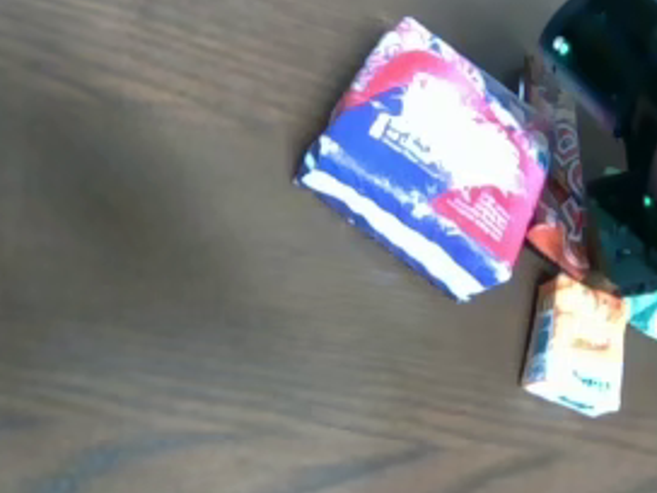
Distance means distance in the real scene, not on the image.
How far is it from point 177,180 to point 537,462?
0.273 meters

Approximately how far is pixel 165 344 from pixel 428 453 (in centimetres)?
16.3

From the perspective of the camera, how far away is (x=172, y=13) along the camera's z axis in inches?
18.97

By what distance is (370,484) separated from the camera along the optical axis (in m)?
0.429

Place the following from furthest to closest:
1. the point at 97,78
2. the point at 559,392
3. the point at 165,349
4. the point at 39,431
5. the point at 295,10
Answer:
the point at 295,10 > the point at 559,392 > the point at 97,78 > the point at 165,349 > the point at 39,431

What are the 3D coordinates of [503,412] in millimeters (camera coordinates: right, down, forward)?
(105, 100, 481)

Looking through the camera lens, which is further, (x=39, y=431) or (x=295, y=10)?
(x=295, y=10)

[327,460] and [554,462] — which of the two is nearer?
[327,460]

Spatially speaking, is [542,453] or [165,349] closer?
[165,349]

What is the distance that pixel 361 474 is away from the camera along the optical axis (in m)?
0.429

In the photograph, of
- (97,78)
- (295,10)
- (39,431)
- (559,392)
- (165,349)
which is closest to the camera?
(39,431)

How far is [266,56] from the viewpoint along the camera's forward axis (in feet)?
1.639

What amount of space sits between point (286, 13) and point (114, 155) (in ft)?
0.532

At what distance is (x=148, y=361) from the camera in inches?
15.82

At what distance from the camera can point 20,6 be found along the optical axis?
44.1cm

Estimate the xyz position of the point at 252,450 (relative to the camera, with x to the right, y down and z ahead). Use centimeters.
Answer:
(-4.0, 10.7, 40.9)

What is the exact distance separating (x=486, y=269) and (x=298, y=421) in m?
0.145

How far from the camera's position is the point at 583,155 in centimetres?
58.6

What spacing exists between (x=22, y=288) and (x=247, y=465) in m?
0.146

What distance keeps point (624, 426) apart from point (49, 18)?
43.7cm

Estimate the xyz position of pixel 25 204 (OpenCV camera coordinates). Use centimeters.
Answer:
(-15.9, -2.2, 40.3)

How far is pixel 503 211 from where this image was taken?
481 millimetres

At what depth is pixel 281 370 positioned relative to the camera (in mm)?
431
